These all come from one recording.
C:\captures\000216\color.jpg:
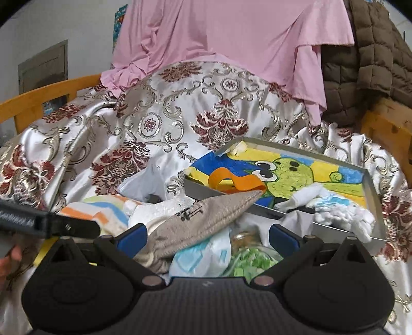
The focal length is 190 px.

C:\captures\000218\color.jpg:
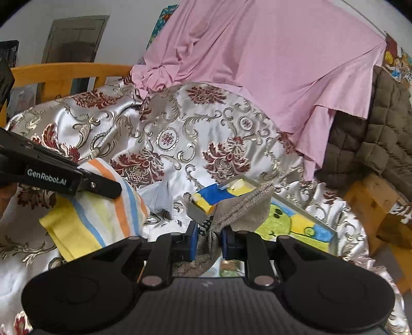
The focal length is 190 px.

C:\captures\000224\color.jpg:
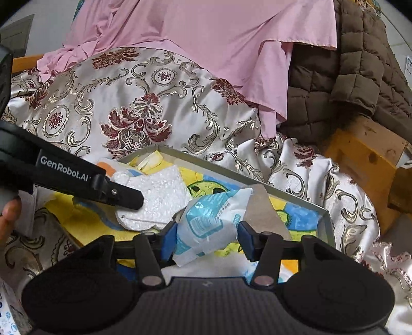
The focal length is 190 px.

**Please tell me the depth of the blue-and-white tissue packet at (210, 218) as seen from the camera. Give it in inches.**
Approximately 5.2 inches.

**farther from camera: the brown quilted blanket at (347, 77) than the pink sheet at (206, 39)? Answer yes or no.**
no

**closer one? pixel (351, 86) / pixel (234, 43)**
The closer one is pixel (351, 86).

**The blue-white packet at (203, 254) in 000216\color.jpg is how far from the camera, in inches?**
The depth is 5.8 inches.

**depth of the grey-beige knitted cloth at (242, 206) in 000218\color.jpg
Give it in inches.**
The camera is 5.2 inches from the grey-beige knitted cloth at (242, 206) in 000218\color.jpg.

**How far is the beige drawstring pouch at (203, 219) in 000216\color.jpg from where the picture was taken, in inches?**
Depth: 6.9 inches.

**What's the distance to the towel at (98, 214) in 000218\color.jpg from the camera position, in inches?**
I'd say 6.8 inches.

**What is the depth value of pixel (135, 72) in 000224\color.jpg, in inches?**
It's 16.1 inches away.

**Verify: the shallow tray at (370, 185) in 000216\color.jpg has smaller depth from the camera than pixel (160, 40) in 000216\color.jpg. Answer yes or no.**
yes

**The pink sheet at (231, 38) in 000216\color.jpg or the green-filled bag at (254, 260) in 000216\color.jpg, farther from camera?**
It would be the pink sheet.

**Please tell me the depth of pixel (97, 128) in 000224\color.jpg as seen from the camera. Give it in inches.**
I'd say 13.7 inches.

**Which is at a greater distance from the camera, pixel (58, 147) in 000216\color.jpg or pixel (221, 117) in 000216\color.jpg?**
pixel (221, 117) in 000216\color.jpg

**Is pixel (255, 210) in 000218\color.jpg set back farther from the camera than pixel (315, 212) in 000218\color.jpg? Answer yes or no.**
no

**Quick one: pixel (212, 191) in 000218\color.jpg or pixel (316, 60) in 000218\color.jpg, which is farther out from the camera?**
It would be pixel (316, 60) in 000218\color.jpg.

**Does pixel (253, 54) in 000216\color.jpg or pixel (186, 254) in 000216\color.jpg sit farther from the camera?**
Pixel (253, 54) in 000216\color.jpg is farther.

